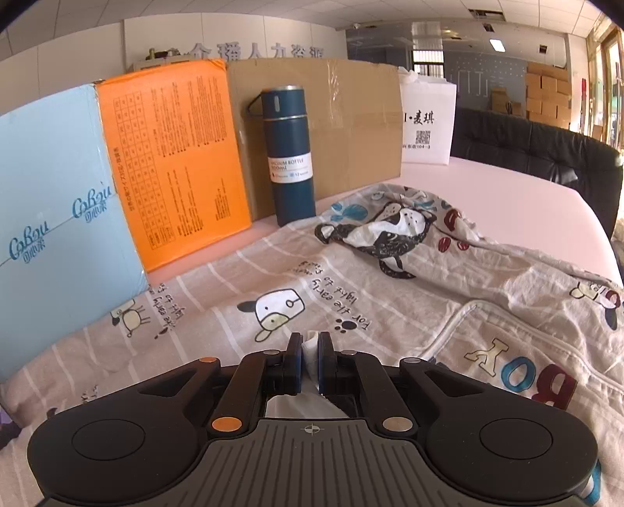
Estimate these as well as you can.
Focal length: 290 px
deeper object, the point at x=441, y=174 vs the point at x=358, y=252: the point at x=441, y=174
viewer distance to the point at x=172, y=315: 29.3cm
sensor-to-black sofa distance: 111.4cm
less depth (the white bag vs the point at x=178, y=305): the point at x=178, y=305
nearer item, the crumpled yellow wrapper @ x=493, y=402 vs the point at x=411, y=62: not found
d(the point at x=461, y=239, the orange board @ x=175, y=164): 38.3cm
